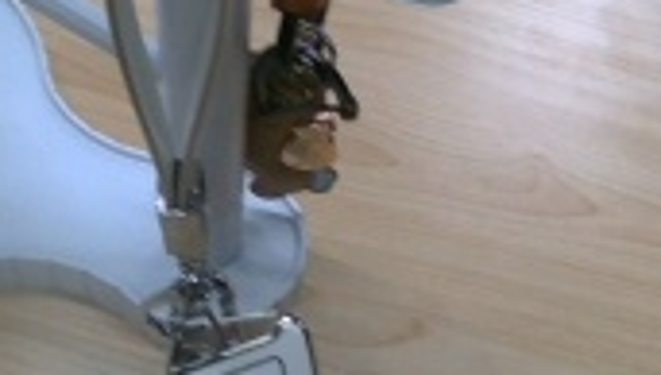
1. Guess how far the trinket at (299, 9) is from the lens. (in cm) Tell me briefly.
The camera is separated from the trinket at (299, 9) by 16.5 centimeters.
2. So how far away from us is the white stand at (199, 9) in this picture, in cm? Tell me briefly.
The camera sees the white stand at (199, 9) at a depth of 16.2 centimeters.
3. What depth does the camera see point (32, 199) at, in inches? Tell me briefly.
Point (32, 199) has a depth from the camera of 9.6 inches.
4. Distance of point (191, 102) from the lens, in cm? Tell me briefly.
Point (191, 102) lies at roughly 18.0 centimeters from the camera.
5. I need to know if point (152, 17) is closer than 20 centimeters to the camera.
No
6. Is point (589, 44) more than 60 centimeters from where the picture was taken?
No
